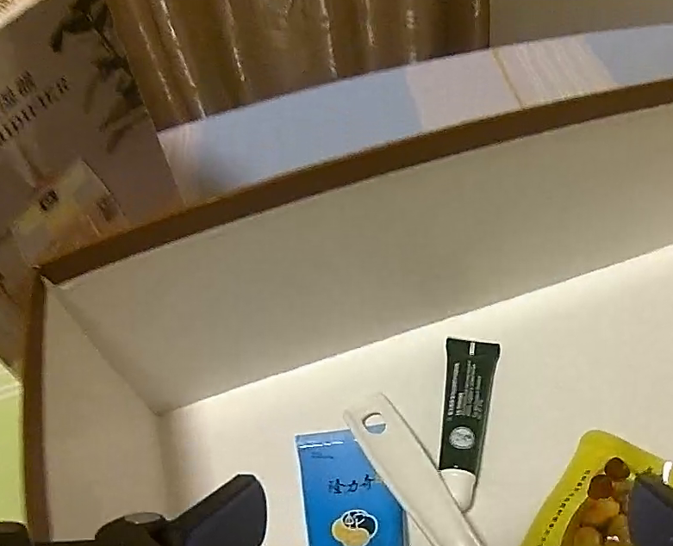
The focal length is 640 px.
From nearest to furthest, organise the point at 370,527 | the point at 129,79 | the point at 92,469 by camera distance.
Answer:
1. the point at 92,469
2. the point at 370,527
3. the point at 129,79

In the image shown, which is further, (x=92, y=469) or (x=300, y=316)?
(x=300, y=316)

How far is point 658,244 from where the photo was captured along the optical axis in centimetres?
30.5

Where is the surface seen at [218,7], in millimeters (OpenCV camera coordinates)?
(-267, -564, 1276)

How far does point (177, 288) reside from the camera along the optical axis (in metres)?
0.243

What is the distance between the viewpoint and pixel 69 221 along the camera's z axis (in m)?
0.288

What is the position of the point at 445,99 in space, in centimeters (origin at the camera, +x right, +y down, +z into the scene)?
(7.1, -11.9, 42.2)

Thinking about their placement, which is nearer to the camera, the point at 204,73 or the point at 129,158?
the point at 129,158

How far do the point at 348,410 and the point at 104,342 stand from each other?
11.2 centimetres

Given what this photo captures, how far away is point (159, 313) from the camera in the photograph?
25.0 cm

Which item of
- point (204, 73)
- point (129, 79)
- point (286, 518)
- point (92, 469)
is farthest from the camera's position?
point (204, 73)

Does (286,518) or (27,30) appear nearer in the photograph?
(27,30)

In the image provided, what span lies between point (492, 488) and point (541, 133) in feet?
0.482

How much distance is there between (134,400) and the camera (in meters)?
0.281

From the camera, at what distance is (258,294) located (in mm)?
259

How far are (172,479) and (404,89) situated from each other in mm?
296

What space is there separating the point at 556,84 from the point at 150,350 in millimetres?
322

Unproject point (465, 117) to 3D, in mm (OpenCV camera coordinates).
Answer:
(82, -103, 408)

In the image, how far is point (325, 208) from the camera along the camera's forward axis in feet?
0.764

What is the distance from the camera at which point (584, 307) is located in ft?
0.980

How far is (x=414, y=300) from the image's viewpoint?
288mm

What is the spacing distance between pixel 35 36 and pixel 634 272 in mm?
305

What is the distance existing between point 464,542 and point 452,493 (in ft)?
0.078
